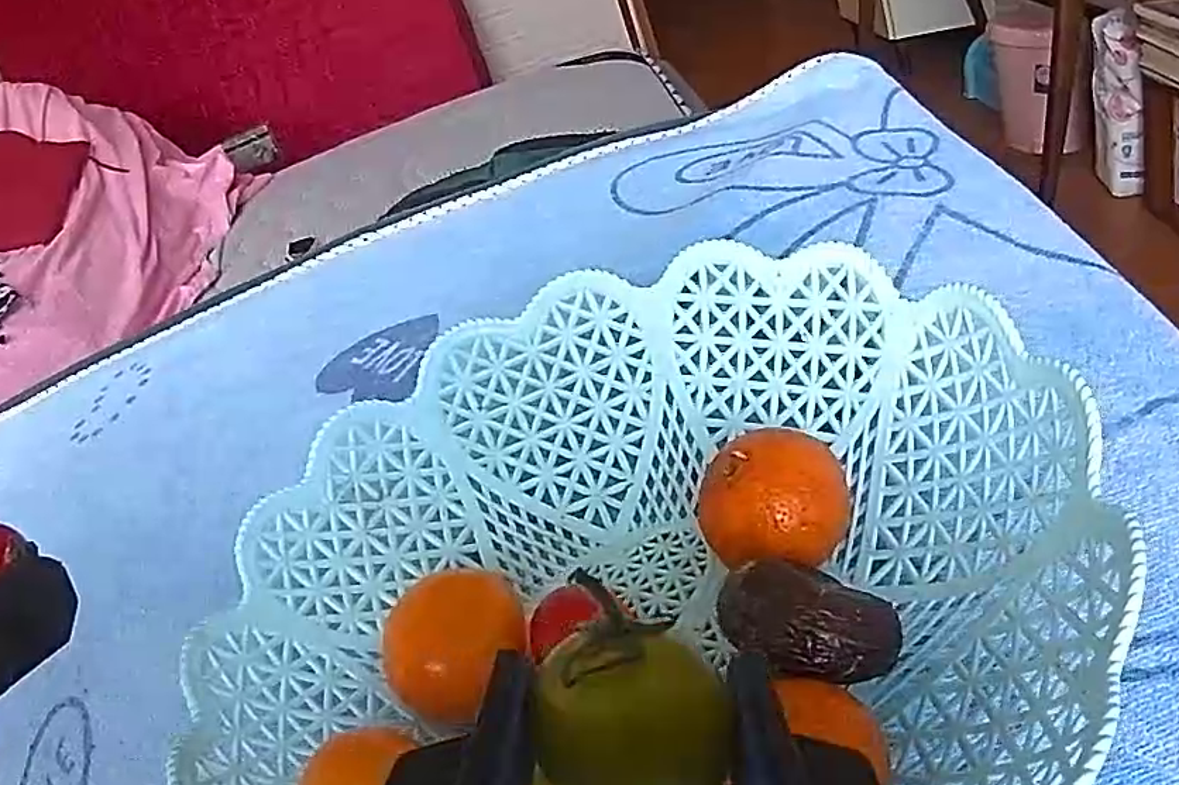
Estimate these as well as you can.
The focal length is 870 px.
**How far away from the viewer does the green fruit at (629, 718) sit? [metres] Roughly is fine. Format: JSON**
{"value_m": 0.10}

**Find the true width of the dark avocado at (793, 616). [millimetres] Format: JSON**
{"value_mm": 22}

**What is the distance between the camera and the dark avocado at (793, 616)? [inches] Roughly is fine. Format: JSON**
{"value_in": 7}

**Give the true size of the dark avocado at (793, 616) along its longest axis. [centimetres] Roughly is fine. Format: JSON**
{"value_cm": 4}

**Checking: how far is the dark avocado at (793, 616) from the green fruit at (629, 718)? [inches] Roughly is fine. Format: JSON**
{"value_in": 3}

